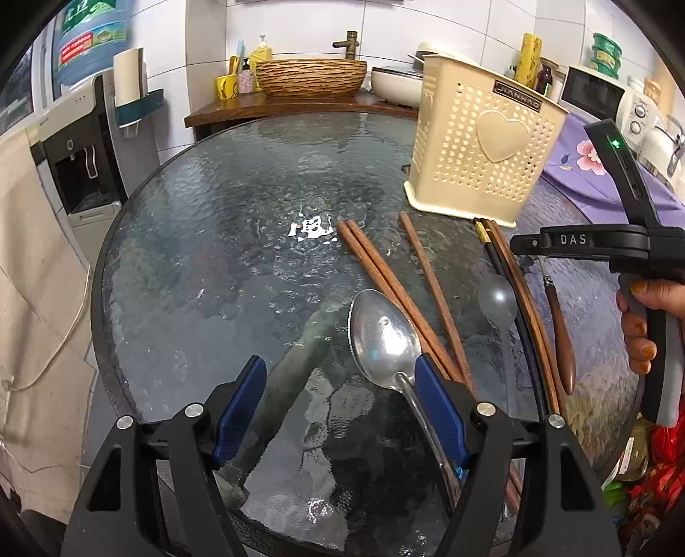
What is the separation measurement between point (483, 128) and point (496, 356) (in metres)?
0.18

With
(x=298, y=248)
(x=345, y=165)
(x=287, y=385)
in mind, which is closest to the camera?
(x=287, y=385)

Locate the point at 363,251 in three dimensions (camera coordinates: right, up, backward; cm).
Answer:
(1.6, 2.0, -19.4)

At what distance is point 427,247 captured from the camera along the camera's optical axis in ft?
0.70

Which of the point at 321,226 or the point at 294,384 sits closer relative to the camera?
the point at 294,384

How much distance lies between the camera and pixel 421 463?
10.3 cm

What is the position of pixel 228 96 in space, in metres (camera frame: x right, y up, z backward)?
(-0.450, 0.728, -0.786)

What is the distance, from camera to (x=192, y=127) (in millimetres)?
683

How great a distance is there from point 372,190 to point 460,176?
0.10 metres

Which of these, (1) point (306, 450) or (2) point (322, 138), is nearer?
(1) point (306, 450)

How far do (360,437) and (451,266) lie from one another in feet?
0.48

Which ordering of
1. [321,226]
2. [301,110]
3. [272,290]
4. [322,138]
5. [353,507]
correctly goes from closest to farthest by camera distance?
[353,507] < [272,290] < [321,226] < [322,138] < [301,110]

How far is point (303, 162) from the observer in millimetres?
317

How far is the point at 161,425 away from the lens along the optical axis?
62 millimetres

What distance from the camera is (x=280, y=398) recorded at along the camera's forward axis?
0.407ft

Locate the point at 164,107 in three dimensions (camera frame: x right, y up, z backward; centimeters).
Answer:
(-59.9, 58.8, -59.3)

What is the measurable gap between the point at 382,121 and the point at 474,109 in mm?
416

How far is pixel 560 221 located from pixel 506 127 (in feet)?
0.82

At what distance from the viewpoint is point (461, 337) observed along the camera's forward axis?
0.15 m

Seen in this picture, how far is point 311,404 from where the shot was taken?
0.403 ft

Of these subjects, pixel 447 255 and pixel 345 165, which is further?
pixel 345 165

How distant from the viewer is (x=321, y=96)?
680mm

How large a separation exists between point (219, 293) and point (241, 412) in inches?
4.29
